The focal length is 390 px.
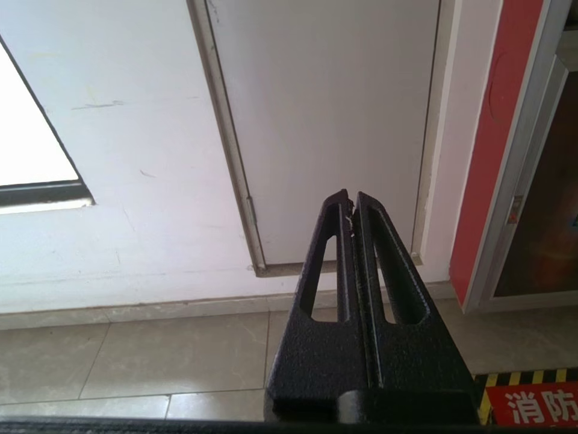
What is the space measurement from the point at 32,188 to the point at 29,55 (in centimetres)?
46.6

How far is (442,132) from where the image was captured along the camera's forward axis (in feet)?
3.263

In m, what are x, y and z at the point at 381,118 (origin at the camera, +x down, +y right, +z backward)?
(-0.258, 0.242, -1.011)

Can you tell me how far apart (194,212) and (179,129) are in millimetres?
271

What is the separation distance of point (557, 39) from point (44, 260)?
151.7cm

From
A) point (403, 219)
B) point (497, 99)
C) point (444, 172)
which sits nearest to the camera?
point (497, 99)

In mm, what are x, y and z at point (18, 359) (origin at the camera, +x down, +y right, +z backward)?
(507, -955, -1454)

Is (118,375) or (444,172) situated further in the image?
(118,375)

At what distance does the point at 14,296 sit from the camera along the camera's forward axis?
146.0 cm

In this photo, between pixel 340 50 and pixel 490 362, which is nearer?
pixel 340 50

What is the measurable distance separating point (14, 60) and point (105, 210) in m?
0.432

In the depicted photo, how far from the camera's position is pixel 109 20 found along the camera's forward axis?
858 mm

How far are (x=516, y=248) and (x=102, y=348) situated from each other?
139.5 cm

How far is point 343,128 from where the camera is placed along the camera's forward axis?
1.031 meters

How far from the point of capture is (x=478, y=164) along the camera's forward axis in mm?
982

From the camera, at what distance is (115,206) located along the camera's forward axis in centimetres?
118.2

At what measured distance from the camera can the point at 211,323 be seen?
1453mm

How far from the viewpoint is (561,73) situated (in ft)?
2.327

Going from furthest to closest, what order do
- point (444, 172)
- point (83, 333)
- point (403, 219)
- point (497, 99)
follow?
point (83, 333) > point (403, 219) > point (444, 172) > point (497, 99)

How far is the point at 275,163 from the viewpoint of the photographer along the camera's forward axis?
43.53 inches

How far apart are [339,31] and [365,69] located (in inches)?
4.22

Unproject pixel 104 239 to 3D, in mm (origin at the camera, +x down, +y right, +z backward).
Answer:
(70, -573, -1266)

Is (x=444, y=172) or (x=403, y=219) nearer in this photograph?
(x=444, y=172)
